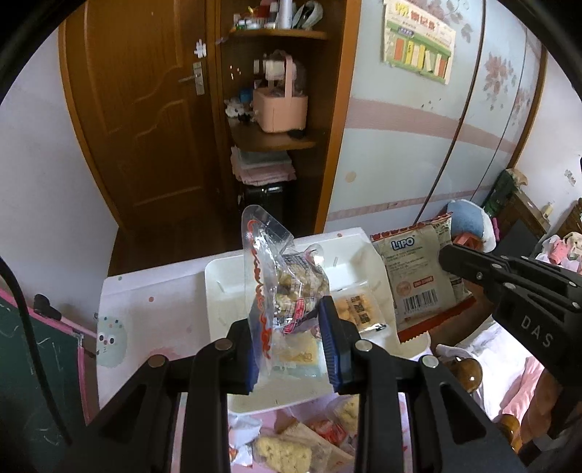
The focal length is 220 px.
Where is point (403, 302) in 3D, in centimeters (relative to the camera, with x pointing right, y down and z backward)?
(8.1, 4.0, -14.0)

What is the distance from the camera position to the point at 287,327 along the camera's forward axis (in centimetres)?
11.0

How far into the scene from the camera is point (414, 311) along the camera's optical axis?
13.6 cm

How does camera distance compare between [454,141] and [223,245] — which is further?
[223,245]

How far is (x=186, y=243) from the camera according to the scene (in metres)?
1.333

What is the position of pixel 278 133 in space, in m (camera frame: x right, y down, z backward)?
(-0.044, -0.437, -0.790)

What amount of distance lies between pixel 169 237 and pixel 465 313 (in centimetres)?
206.0

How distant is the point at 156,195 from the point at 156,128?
0.470m

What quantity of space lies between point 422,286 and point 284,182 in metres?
1.015

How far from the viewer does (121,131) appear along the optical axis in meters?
0.868

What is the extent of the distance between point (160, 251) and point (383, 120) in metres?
1.411

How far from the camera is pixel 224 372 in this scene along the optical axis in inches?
2.66

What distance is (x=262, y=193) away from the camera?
42.70 inches

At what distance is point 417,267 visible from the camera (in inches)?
5.45

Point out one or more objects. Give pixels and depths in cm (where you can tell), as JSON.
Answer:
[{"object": "green chalkboard", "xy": [33, 381]}, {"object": "small yellow snack packet", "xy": [358, 310], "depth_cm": 35.4}, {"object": "white box", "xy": [226, 291], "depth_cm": 40.7}]

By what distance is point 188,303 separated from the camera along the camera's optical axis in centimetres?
39.3

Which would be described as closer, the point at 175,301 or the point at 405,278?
the point at 405,278

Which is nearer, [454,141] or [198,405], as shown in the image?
[198,405]
